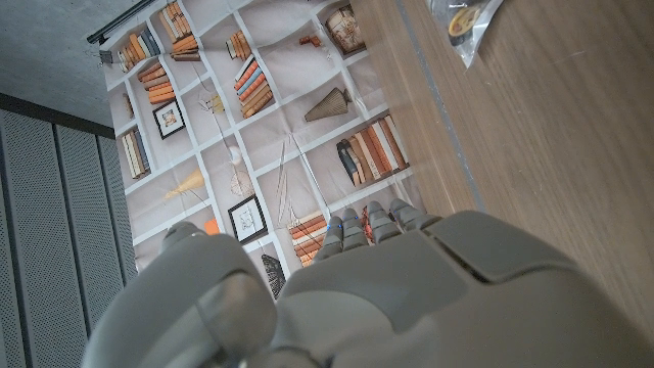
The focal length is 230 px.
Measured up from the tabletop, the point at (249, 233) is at 464mm.
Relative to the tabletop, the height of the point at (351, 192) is 162mm.
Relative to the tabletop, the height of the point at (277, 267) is 408mm.
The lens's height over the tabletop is 151mm.
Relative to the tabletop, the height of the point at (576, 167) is 0mm.
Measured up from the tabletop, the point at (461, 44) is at 23mm.
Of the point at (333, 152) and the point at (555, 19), the point at (333, 152) is higher.
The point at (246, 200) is 449mm above the tabletop.
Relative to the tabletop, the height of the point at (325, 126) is 172mm.
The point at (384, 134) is 33mm above the tabletop.
